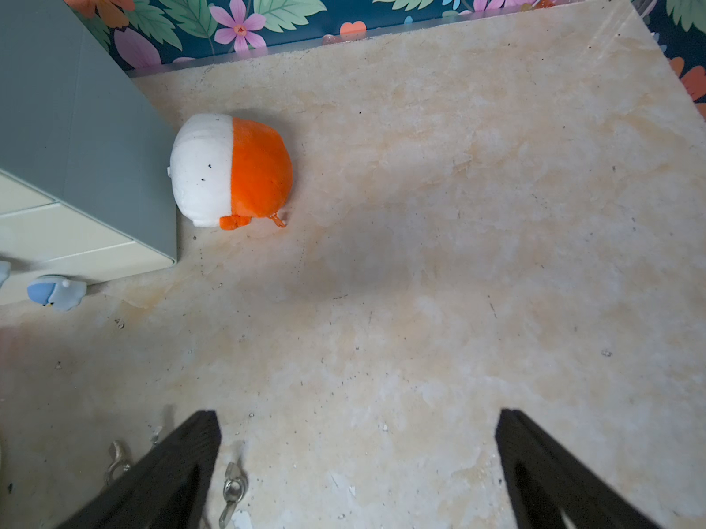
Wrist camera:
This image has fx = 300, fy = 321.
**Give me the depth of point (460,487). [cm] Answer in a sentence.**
In camera coordinates, point (460,487) has a depth of 21.0 centimetres.

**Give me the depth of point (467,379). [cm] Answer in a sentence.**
In camera coordinates, point (467,379) has a depth of 23.0 centimetres.

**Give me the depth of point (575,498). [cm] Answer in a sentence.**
In camera coordinates, point (575,498) has a depth of 6.2 centimetres.

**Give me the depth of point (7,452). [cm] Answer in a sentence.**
In camera coordinates, point (7,452) has a depth of 22.4 centimetres.

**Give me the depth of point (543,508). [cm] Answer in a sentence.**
In camera coordinates, point (543,508) has a depth of 7.7 centimetres.

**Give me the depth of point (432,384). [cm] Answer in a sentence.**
In camera coordinates, point (432,384) has a depth of 23.0 centimetres.

